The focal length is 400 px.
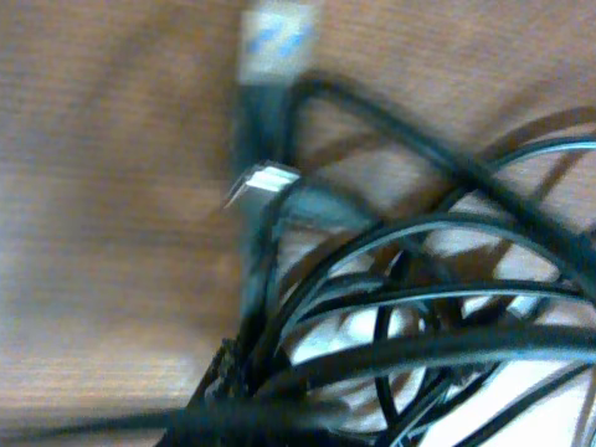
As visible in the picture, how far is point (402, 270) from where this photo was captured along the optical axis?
0.107 meters

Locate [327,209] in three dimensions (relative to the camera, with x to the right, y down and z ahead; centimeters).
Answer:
(0.7, -0.3, 9.6)

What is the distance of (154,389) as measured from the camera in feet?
0.322

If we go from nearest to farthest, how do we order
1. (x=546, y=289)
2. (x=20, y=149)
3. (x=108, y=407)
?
(x=20, y=149), (x=108, y=407), (x=546, y=289)

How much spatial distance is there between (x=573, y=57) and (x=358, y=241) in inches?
2.70

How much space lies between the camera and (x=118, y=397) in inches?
3.78

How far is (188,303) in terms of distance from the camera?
0.094 meters

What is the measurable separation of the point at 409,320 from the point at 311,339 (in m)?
0.028

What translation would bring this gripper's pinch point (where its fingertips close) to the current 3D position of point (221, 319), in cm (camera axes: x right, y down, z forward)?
(-0.9, -1.0, 0.3)

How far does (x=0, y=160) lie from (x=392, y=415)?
0.383ft

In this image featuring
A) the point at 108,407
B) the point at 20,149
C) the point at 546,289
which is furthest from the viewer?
the point at 546,289

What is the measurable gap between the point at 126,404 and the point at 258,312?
1.65 inches

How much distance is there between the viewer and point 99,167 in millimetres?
79

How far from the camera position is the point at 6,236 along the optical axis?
0.255 feet

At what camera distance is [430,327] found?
113 mm

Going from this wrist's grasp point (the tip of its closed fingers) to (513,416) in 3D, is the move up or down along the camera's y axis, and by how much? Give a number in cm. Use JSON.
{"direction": "down", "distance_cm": 3.0}

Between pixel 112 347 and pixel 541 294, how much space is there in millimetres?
115

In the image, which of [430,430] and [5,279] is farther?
[430,430]

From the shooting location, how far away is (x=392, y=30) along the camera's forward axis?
0.290 ft

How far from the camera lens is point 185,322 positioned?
0.312 feet

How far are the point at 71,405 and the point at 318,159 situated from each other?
0.275 feet

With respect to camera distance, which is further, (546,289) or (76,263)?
(546,289)

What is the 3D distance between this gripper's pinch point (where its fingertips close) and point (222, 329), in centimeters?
1.2

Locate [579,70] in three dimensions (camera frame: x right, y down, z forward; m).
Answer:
(0.069, -0.038, 0.105)

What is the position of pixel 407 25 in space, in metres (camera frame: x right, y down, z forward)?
(0.023, -0.043, 0.089)

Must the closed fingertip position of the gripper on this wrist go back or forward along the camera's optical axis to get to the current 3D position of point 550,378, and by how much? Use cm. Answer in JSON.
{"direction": "forward", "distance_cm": 4.3}

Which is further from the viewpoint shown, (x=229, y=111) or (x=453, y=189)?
(x=453, y=189)
